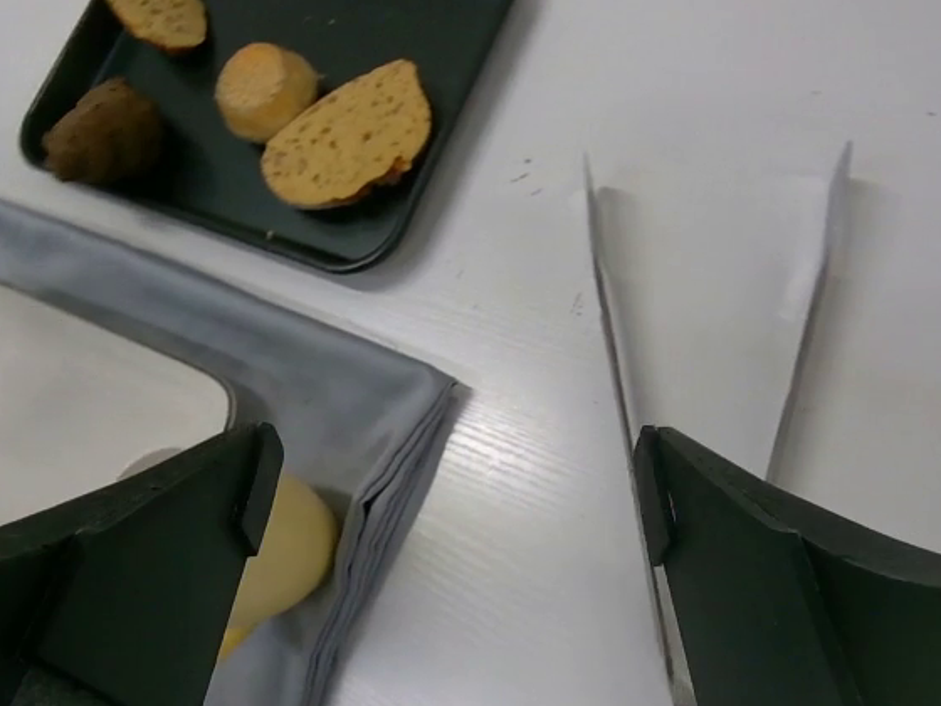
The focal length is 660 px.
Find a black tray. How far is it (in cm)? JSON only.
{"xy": [355, 14], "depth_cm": 45.4}
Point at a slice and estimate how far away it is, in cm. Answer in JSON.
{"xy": [358, 140], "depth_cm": 39.5}
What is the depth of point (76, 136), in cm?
41.7
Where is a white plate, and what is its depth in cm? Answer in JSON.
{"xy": [46, 402], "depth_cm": 41.7}
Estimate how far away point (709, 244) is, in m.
0.341
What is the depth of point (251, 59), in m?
0.417
